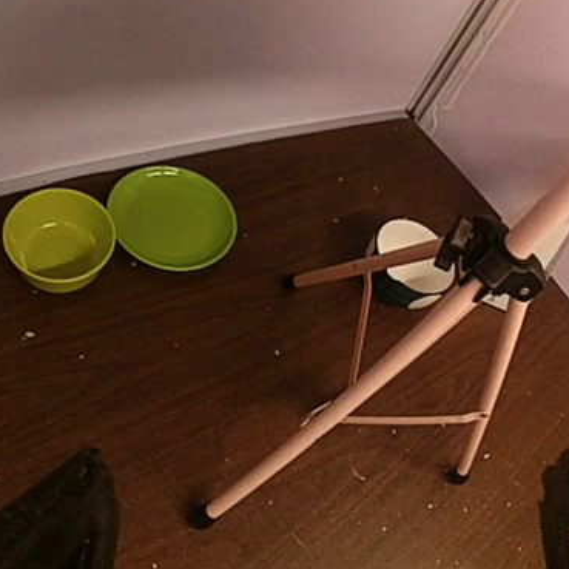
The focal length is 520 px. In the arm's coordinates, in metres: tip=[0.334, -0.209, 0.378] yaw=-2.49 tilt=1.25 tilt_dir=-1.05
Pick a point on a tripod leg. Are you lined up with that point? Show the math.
Tripod leg: at (457, 303)
Going straight down, the gripper lands: below the picture
Offset right in the picture ≈ 0.120 m
Offset up in the picture ≈ 0.150 m
Picture right, in the arm's axes = (cos(yaw), sin(yaw)) = (cos(-2.49), sin(-2.49)) = (-0.795, -0.606)
Picture up, in the arm's axes = (-sin(yaw), cos(yaw)) = (0.606, -0.795)
Move = offset right × picture right + offset up × picture up = 0.120 × (-0.795, -0.606) + 0.150 × (0.606, -0.795) = (-0.005, -0.192) m
New position = tip + move = (0.334, -0.209) + (-0.005, -0.192) = (0.329, -0.401) m
Length of the move = √((-0.005)² + (-0.192)²) = 0.192 m
Lined up (within 0.02 m)? 0.192 ≥ 0.02, so no
